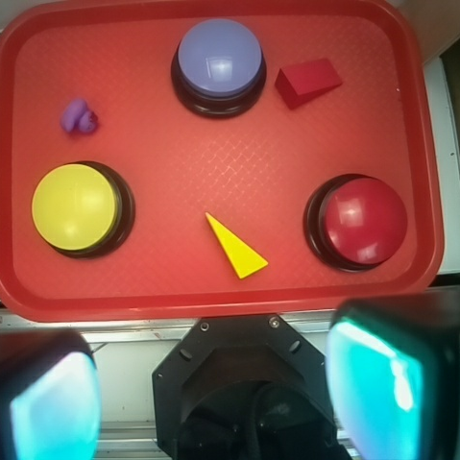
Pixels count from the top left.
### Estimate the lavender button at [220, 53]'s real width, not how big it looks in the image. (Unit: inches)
2.8 inches

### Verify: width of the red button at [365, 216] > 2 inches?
yep

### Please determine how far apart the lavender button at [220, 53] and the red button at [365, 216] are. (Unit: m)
0.182 meters

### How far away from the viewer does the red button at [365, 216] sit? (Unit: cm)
25.6 centimeters

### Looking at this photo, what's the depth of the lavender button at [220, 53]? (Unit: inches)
10.3 inches

